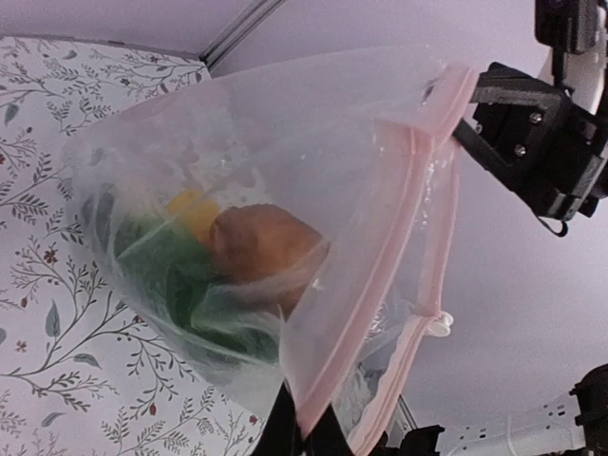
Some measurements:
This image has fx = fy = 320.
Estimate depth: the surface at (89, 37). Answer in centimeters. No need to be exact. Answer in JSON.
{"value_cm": 37}
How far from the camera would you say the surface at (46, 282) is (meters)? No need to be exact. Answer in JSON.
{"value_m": 0.22}
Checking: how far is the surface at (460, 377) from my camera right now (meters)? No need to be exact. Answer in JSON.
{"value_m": 0.53}
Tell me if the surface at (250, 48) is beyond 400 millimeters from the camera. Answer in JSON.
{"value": true}
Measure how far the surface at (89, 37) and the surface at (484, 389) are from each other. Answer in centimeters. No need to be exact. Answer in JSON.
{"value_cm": 93}
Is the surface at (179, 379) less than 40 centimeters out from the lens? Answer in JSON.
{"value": true}
